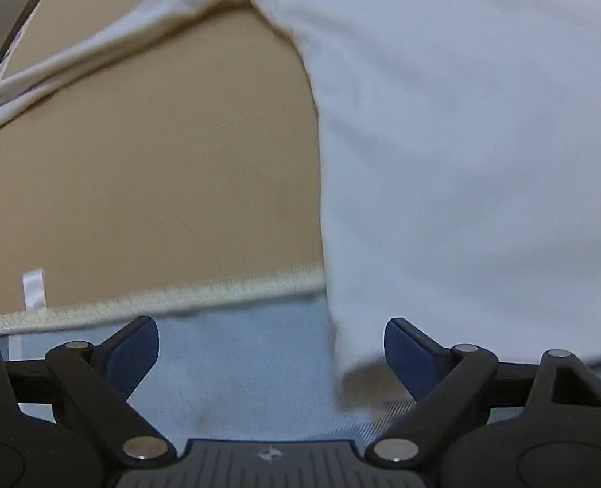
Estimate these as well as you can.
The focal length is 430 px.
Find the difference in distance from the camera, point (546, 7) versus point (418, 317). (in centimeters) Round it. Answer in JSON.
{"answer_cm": 9}

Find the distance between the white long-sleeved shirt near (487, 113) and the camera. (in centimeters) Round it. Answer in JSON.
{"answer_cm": 28}

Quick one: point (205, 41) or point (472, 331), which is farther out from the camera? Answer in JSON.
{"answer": "point (205, 41)"}

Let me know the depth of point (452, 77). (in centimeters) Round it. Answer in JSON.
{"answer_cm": 30}

